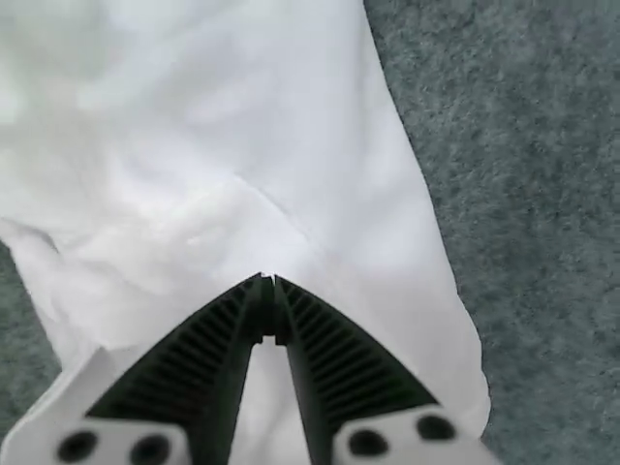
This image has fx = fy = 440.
What's the distance to the white shirt near (242,127) from the camera position?
6 inches.
how far point (142,67) from point (493,435)
8 inches.
If I'm looking through this camera, how far away is point (88,99)?
5 inches.
How far off is point (461,180) from whoever took this picture?
6 inches.
Does point (363,223) or point (292,23) sit farther from the camera?
Point (363,223).
What's the range from the camera to point (339,41)?
5 inches.
Range to point (142,67)?
5 inches.
Work out how far point (493,435) is from the camera's viewpoint.
8 inches.
